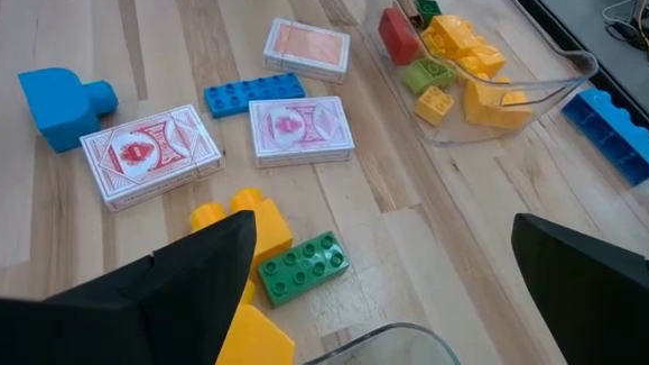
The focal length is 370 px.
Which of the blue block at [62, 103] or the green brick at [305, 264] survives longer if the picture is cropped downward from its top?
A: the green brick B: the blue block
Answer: A
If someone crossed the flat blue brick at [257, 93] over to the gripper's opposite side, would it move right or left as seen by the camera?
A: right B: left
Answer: A
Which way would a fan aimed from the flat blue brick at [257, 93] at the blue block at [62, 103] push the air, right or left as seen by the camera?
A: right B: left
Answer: B
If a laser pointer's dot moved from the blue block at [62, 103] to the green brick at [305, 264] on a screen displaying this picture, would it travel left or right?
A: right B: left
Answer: A
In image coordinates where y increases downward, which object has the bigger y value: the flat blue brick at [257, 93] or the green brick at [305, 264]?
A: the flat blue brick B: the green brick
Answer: B
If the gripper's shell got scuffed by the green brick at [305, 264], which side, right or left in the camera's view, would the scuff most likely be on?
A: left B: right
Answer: A
